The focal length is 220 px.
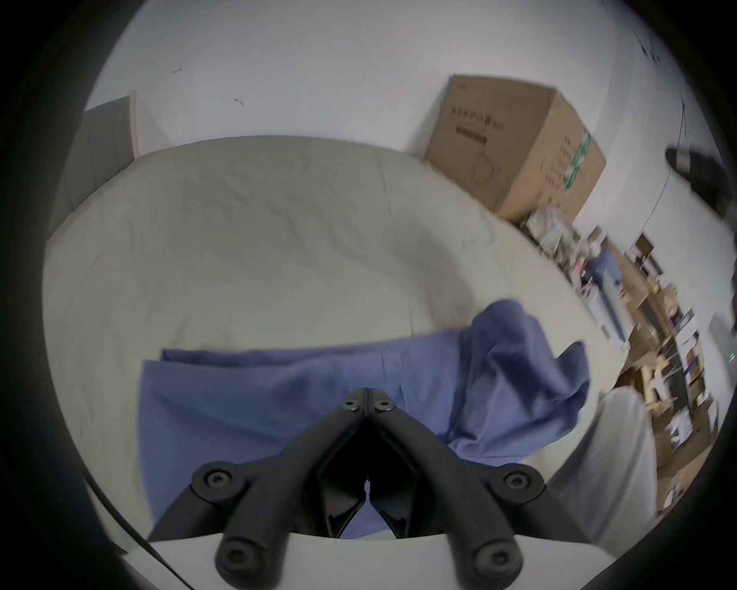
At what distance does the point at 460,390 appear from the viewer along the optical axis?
17.4cm

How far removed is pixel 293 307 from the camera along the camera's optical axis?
7.78 inches

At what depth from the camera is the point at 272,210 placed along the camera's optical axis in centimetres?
29.7

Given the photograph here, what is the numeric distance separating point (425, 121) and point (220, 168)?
944mm

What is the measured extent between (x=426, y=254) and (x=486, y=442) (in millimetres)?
256

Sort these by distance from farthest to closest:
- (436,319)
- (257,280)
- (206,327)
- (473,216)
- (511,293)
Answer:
(473,216) > (511,293) > (436,319) > (257,280) > (206,327)

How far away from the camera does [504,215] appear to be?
0.604 metres

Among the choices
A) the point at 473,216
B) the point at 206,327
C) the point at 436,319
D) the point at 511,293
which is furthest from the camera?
the point at 473,216

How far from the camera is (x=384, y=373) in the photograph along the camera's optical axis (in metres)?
0.174

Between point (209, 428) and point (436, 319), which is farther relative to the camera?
point (436, 319)

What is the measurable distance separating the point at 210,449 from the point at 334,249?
0.808 feet

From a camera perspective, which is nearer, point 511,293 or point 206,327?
point 206,327

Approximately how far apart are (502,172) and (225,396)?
32.63 inches

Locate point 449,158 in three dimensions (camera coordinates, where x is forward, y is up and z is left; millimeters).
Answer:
(780, 592, -349)

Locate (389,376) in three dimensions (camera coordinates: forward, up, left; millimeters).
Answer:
(173, -67, -17)

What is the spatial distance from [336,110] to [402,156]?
1.200ft

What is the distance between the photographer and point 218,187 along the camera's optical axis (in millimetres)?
318

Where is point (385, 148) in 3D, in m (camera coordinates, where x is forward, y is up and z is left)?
(0.869, 0.690, -0.079)

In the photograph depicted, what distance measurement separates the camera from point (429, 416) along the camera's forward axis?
0.508 feet

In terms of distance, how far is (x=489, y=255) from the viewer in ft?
1.242

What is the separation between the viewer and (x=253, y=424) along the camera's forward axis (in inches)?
4.75

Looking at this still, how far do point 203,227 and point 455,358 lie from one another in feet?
1.169

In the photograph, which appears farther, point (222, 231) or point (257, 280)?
point (222, 231)
